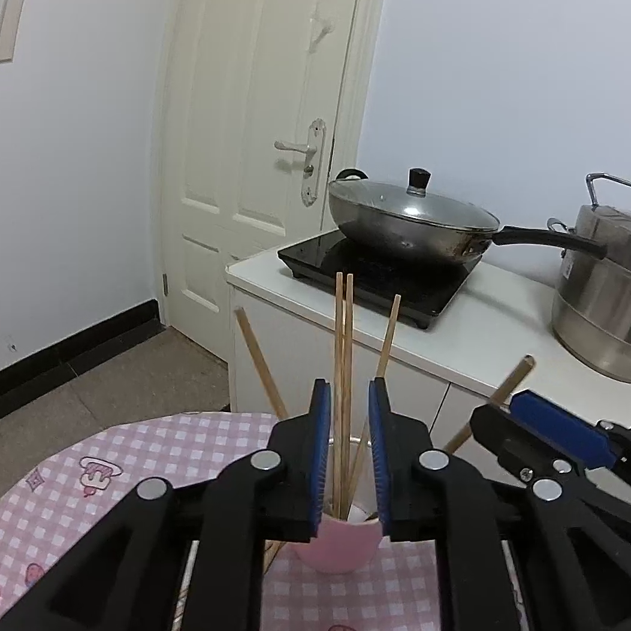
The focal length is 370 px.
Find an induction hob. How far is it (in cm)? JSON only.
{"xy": [428, 287], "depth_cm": 56.2}
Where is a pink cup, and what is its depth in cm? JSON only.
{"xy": [341, 547], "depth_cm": 22.4}
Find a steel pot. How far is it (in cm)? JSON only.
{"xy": [404, 223], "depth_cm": 52.8}
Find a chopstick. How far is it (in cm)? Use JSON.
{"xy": [501, 391], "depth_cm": 15.1}
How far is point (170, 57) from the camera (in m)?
1.145
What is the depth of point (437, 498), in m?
0.068
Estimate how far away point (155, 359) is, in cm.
145.7
